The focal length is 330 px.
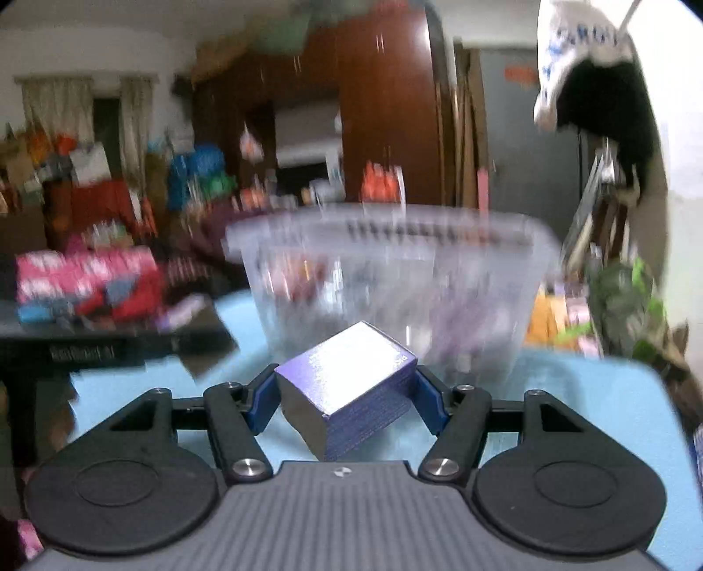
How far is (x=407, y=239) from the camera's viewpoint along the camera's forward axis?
379mm

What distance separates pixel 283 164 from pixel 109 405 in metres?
3.231

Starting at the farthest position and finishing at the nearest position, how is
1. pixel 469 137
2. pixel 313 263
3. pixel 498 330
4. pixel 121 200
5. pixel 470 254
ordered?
pixel 121 200 > pixel 469 137 > pixel 313 263 > pixel 498 330 > pixel 470 254

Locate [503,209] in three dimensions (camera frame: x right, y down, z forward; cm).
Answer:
(120.3, -64.9, 228.5)

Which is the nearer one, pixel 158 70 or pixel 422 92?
pixel 422 92

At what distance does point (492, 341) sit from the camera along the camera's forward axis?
206 mm

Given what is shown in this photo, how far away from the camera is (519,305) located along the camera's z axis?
0.625 ft

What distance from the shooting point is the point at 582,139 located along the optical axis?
1794 mm

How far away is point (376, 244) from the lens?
20.5 cm

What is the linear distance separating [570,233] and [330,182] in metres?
2.033

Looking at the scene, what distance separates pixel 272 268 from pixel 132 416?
209mm

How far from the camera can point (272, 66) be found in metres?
2.438

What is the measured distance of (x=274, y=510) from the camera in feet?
0.150

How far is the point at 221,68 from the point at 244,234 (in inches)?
141.34

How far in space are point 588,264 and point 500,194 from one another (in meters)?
1.246

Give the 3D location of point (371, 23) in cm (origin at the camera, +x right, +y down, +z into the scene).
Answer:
(18.6, -211.0, 191.6)

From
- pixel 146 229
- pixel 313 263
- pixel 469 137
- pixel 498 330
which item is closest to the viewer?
pixel 498 330

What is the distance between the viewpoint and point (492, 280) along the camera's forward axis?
18.5 centimetres

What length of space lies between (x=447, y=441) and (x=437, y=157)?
234.6cm

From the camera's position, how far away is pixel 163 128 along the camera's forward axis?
3034 millimetres

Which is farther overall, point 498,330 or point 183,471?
point 498,330

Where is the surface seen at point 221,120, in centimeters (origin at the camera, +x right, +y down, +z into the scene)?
(-132.7, -181.3, 291.1)

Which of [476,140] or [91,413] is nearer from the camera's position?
[91,413]
